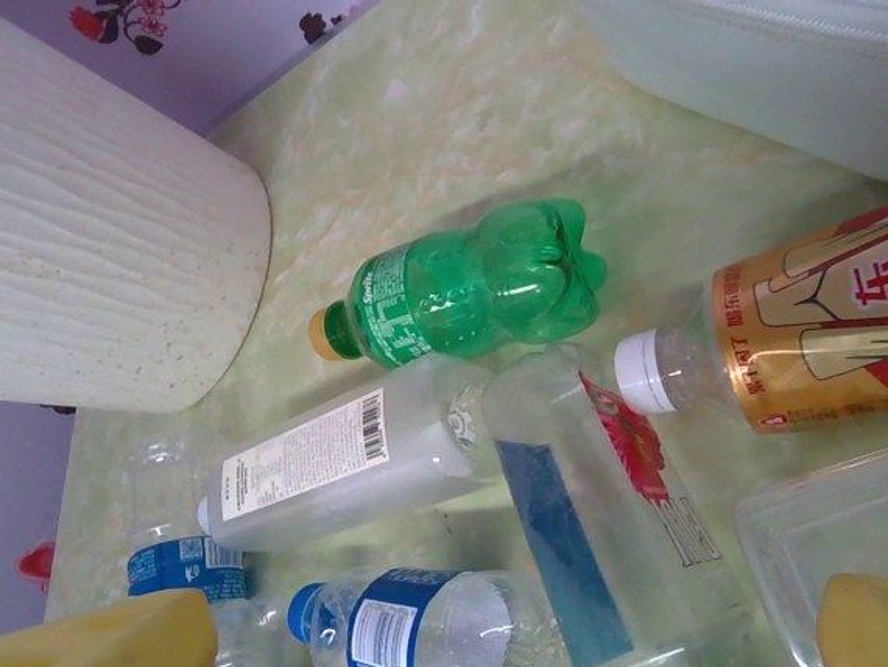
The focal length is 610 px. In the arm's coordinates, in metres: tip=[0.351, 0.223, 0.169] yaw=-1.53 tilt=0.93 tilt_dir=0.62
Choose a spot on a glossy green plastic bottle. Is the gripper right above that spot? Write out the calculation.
Glossy green plastic bottle: at (466, 287)
Spot straight below the gripper: (776, 578)
Error right in the picture ≈ -0.089 m
Error up in the picture ≈ 0.116 m
Picture right, in the arm's axes = (cos(yaw), sin(yaw)) = (cos(-1.53), sin(-1.53)) = (0.041, -0.999)
Picture up, in the arm's axes = (-sin(yaw), cos(yaw)) = (0.999, 0.041)
Move = error right * picture right + error up * picture up = -0.089 * (0.041, -0.999) + 0.116 * (0.999, 0.041) = (0.112, 0.094) m
New position = tip + move = (0.351, 0.223) + (0.112, 0.094) = (0.463, 0.317) m
Length of the move = sqrt(0.112^2 + 0.094^2) = 0.146 m
Lined up (within 0.02 m)? 0.146 >= 0.02, so no
